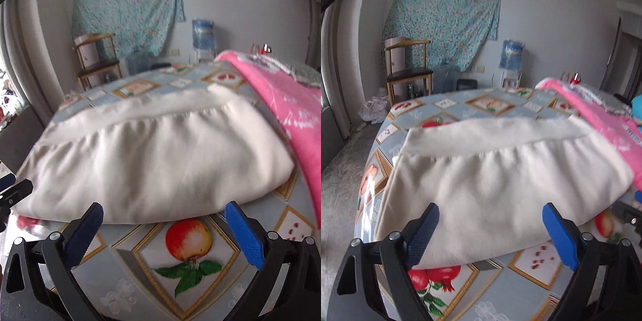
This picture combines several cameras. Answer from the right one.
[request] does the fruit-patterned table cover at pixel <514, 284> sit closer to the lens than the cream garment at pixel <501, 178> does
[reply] yes
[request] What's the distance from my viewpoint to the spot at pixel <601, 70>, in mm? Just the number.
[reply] 1552
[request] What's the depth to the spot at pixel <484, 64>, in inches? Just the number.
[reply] 63.1
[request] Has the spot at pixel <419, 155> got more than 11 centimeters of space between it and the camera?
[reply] yes
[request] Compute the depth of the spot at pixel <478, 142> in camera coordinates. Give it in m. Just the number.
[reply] 0.260
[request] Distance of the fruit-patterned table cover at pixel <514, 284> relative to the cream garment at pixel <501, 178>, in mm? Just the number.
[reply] 144
